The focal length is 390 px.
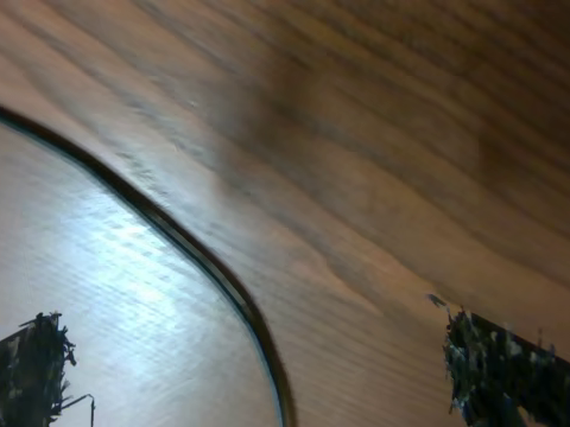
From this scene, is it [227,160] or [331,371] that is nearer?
[227,160]

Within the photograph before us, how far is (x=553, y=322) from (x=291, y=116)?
13.1 cm

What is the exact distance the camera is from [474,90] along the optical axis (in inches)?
5.34

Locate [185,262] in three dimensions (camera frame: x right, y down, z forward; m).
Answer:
(-0.042, 0.021, 0.161)

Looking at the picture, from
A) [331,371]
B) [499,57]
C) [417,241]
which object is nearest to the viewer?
[499,57]

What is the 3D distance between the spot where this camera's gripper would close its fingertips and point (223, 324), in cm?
7.9

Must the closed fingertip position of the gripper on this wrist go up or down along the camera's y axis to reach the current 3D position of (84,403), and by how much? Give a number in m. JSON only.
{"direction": "down", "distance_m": 0.065}

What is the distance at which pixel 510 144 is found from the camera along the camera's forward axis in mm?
141

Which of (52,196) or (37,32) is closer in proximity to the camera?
(37,32)

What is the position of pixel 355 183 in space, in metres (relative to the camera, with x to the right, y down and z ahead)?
(0.026, -0.011, 0.147)

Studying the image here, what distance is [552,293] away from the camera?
6.22 inches

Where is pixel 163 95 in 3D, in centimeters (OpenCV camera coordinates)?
(-4.5, -4.4, 13.9)

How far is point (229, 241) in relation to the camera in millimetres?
157

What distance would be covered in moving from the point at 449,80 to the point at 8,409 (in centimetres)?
15.4

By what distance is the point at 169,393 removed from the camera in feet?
0.60

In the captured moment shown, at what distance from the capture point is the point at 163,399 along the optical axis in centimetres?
18.5

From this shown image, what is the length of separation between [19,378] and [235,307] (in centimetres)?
9.8

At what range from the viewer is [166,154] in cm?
14.7

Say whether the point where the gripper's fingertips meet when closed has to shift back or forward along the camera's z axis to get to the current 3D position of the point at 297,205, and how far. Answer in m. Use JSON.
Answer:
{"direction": "forward", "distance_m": 0.057}

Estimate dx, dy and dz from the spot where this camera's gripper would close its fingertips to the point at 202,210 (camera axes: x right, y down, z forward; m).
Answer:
(-0.024, -0.036, 0.059)

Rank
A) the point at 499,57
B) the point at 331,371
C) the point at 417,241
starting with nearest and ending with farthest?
the point at 499,57, the point at 417,241, the point at 331,371

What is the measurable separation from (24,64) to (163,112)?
0.188ft

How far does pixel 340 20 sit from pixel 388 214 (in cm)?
7.1

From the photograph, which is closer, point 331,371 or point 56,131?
point 56,131

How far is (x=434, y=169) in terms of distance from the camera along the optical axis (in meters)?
0.14

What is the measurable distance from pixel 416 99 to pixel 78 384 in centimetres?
20.2

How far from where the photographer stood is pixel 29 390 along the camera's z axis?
78mm
